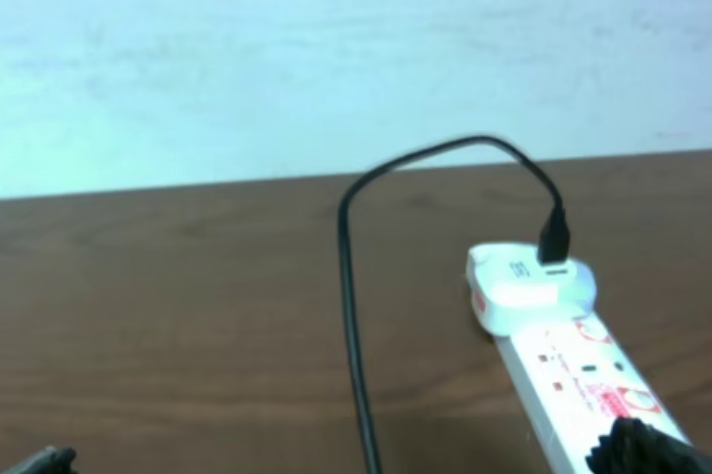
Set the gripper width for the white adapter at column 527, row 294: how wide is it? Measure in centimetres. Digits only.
7.1
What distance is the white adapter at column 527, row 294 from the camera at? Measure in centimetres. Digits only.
31.1
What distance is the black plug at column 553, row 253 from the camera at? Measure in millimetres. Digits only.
322
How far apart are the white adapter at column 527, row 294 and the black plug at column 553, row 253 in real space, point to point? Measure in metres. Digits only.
0.034
